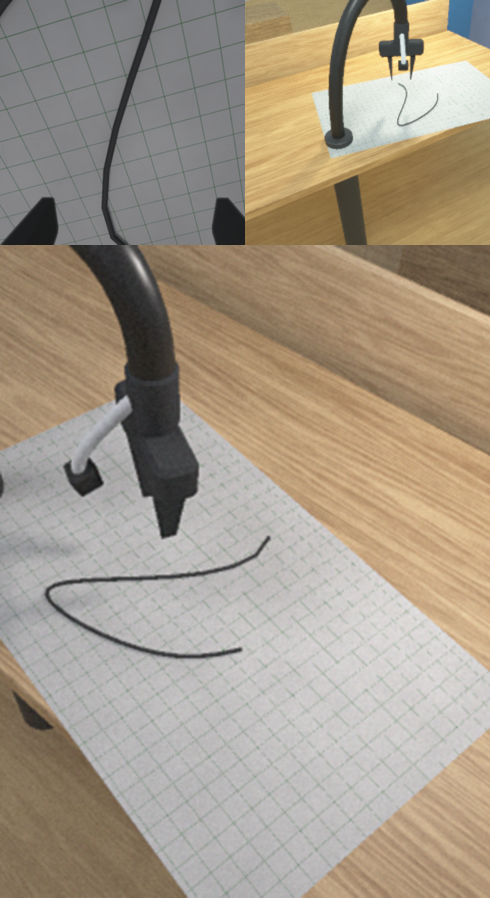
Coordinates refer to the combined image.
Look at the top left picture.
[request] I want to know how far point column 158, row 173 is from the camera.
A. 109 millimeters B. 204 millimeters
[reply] B
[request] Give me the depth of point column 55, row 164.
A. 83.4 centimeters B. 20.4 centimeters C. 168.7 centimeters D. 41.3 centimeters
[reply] B
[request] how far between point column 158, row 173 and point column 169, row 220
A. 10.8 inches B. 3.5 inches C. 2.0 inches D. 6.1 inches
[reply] C
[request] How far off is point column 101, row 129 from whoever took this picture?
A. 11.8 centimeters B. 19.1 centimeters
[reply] B
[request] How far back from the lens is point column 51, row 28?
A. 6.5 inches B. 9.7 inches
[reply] A
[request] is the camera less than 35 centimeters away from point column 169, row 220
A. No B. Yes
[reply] B
